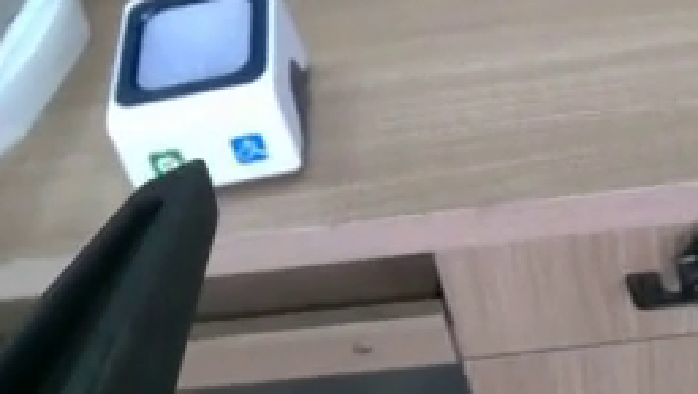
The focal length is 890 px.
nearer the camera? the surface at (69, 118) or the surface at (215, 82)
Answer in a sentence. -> Between the surface at (215, 82) and the surface at (69, 118), the nearer to the camera turns out to be the surface at (215, 82).
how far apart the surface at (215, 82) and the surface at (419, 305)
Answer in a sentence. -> The segment joining the surface at (215, 82) and the surface at (419, 305) has a length of 19.6 cm.
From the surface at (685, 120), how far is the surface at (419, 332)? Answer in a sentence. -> The estimated distance from the surface at (419, 332) to the surface at (685, 120) is 22.2 cm.
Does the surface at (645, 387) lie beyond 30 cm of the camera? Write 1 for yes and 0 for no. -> 1
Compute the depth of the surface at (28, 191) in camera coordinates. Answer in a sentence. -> The surface at (28, 191) appears at a camera distance of 57.7 cm.
